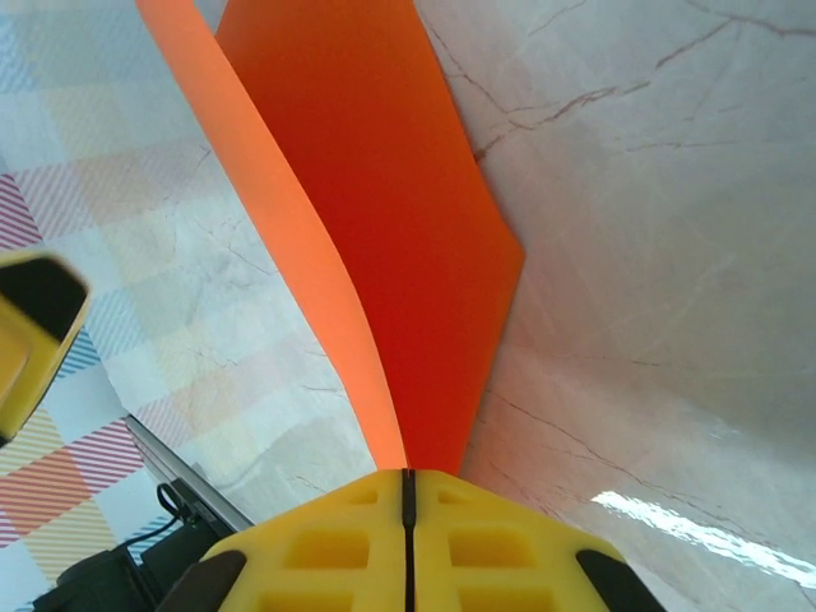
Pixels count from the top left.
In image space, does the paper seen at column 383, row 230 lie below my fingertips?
no
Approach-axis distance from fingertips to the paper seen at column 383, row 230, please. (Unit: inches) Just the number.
0.7
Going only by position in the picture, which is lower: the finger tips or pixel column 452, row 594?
pixel column 452, row 594
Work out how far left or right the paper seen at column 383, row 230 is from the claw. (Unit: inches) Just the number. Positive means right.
-0.2
